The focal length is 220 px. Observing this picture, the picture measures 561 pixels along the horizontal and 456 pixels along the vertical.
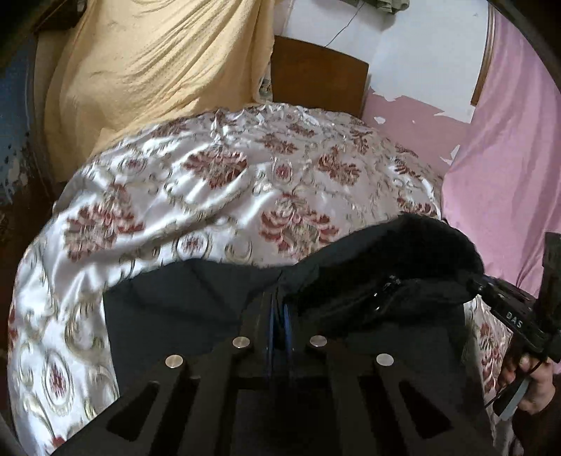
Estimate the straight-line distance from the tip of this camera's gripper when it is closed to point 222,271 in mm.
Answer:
133

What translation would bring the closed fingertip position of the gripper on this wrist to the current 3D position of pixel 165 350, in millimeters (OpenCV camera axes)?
(-105, 65, 36)

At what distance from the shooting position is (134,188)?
334 mm

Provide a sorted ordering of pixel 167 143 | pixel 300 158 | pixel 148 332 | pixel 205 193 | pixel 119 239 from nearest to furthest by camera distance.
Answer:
pixel 148 332 < pixel 119 239 < pixel 205 193 < pixel 167 143 < pixel 300 158

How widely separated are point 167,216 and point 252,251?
0.161 m

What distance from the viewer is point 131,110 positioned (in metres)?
0.577

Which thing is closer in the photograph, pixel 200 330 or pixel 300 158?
pixel 200 330

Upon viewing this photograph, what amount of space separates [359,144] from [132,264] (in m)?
0.895

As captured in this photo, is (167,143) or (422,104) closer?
(167,143)

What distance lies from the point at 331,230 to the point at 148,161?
16.85 inches

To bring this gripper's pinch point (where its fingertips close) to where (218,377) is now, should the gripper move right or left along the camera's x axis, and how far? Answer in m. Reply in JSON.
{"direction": "left", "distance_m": 0.018}

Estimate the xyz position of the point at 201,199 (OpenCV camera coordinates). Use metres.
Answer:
(-0.144, -0.085, 0.386)

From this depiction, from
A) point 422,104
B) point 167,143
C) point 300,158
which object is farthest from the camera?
point 422,104

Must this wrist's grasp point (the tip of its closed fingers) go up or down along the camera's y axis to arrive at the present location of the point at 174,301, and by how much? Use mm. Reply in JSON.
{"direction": "down", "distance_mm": 27}

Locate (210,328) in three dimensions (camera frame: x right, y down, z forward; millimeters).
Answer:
(-65, 83, 194)

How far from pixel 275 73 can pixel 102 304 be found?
4.632 ft

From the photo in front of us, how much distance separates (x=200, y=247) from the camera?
0.312 metres

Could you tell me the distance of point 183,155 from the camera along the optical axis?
0.461 meters

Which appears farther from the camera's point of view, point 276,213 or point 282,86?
point 282,86

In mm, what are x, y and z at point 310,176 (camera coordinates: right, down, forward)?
(87, -176, 540)

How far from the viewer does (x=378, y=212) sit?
50.3 cm

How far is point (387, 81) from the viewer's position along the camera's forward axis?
1.019 m

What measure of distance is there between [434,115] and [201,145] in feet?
3.845

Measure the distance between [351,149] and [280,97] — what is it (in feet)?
2.436

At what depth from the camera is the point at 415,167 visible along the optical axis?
0.770 meters

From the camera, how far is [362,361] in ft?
0.208

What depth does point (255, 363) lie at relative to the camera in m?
0.068
